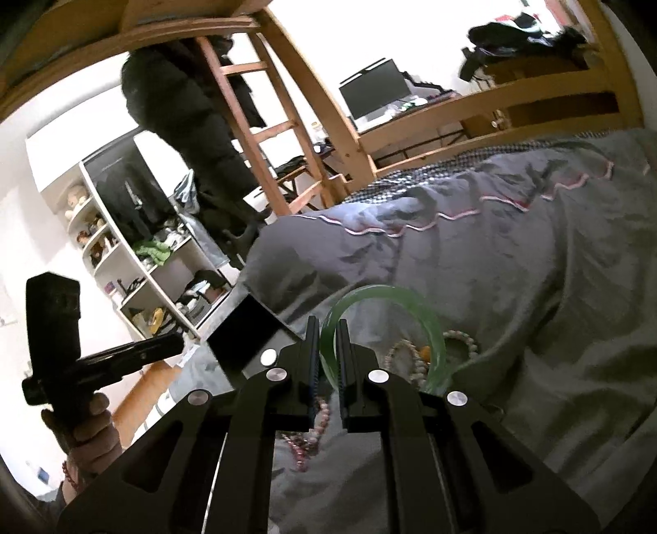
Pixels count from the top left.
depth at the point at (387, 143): 78.6 cm
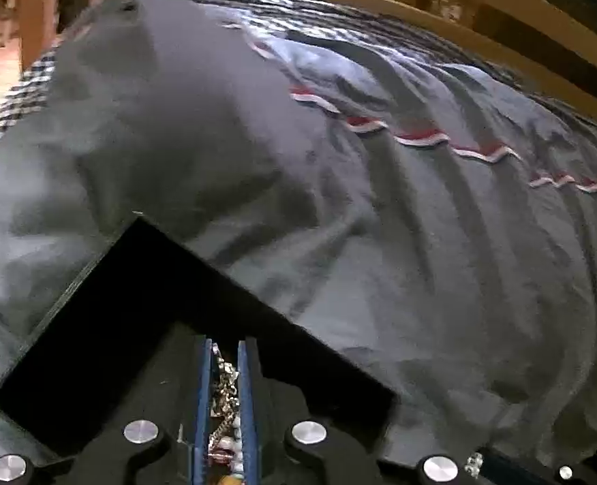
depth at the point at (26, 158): 18.5 cm
